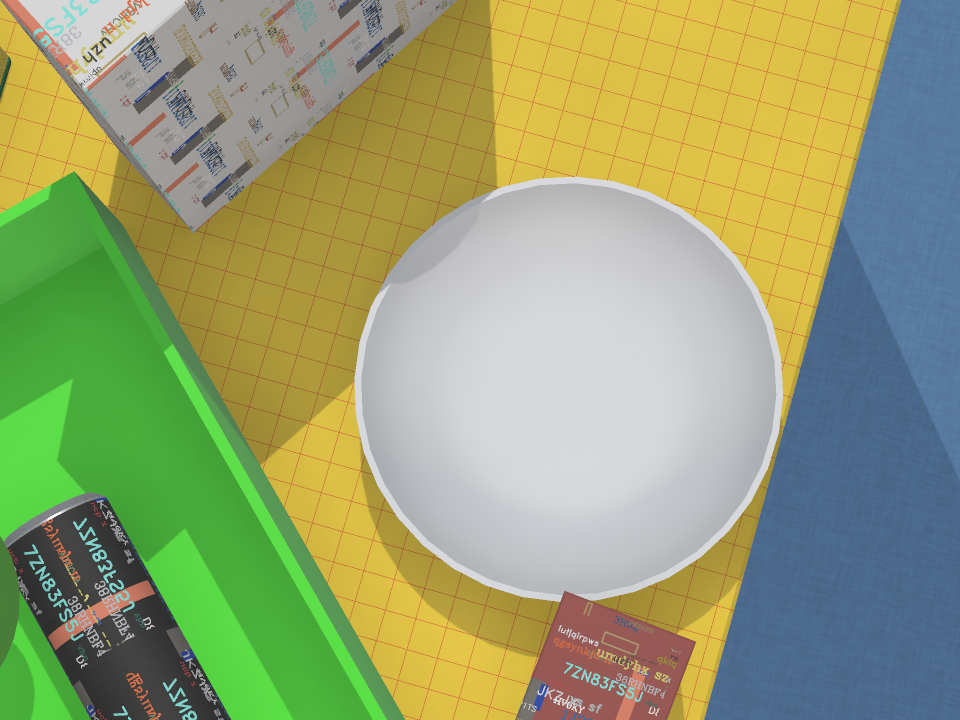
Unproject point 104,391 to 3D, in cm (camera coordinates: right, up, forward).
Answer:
(-17.2, -1.4, 117.2)

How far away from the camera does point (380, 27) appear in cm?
113.3

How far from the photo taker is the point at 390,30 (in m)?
1.150

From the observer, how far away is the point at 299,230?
1183mm

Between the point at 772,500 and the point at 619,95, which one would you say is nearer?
the point at 619,95

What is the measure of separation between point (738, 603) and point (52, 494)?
0.991m

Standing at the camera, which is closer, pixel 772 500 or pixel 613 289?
pixel 613 289

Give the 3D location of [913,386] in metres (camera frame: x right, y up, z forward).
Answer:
(0.353, -0.022, 2.081)

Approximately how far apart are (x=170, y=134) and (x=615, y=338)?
24.6 cm

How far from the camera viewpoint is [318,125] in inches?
46.82

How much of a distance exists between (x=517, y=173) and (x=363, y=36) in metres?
0.106

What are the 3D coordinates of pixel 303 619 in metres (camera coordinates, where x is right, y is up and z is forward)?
(-0.080, -0.117, 1.156)

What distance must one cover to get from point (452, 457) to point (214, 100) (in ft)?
0.704

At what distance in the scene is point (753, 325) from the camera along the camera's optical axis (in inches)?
44.70

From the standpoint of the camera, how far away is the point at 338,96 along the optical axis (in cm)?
117.6

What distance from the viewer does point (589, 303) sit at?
1.170 m

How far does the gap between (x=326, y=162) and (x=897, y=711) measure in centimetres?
102.1

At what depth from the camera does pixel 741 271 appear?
3.711ft

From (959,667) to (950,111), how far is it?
456 millimetres

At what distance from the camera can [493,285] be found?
45.92 inches
